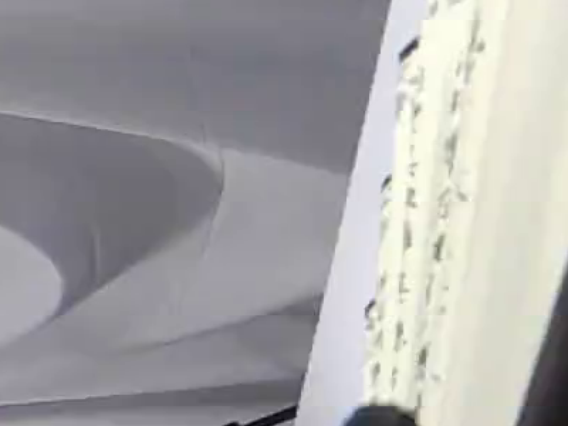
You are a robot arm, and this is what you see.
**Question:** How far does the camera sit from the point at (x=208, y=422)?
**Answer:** 308.1 cm

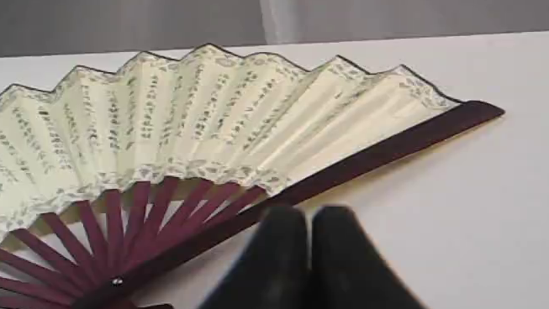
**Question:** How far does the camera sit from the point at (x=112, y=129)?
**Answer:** 56.5 cm

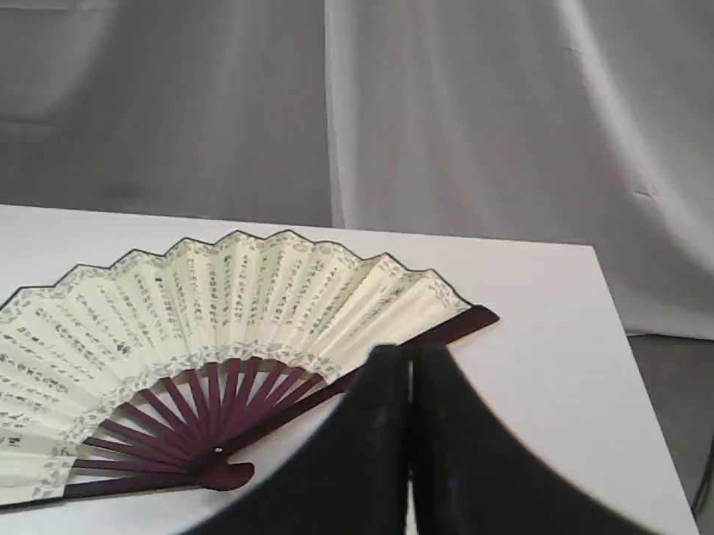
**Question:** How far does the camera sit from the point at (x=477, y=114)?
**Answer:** 140.4 cm

